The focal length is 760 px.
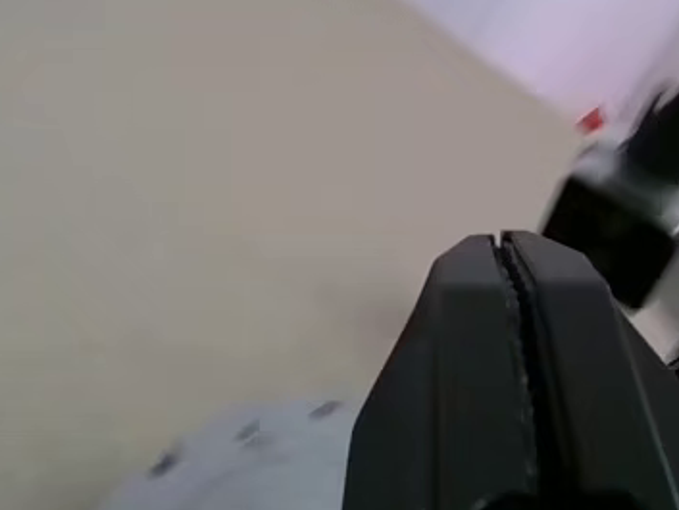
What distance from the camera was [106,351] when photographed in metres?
0.215

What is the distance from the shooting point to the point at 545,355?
0.067m

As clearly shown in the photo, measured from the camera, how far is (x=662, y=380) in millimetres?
65

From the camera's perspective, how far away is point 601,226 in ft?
0.672

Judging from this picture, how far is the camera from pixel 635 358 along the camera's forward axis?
66 mm

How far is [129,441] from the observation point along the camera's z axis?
0.196 metres
